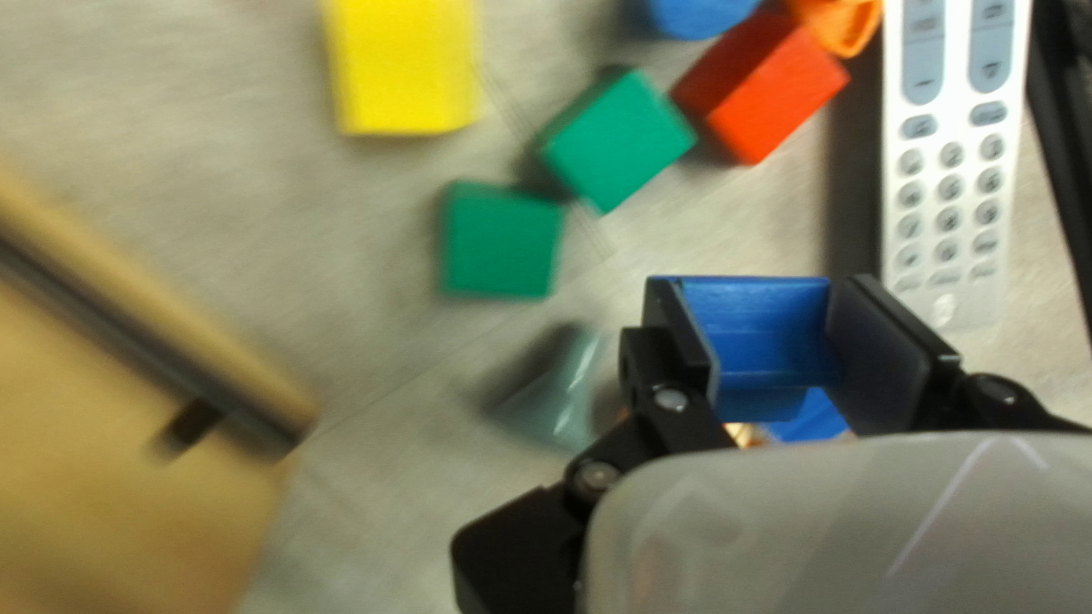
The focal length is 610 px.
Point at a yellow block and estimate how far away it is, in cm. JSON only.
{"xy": [404, 50], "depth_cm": 17.8}
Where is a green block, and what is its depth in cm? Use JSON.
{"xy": [620, 135], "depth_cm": 19.4}
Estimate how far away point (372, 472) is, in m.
0.287
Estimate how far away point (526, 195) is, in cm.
22.2
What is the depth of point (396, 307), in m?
0.251
